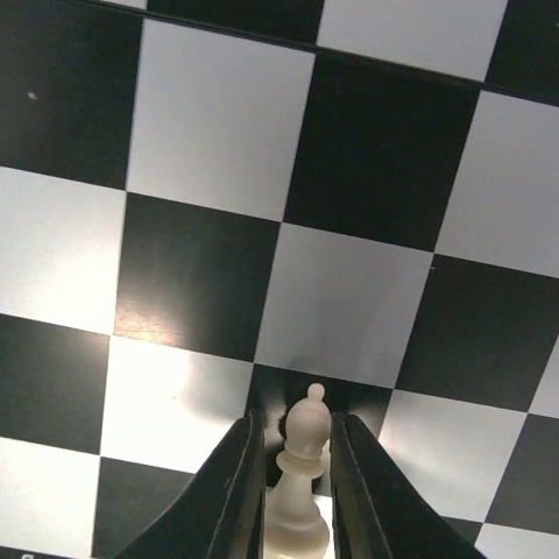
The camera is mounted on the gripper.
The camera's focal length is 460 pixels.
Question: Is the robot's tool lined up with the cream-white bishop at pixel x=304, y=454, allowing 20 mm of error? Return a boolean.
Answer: True

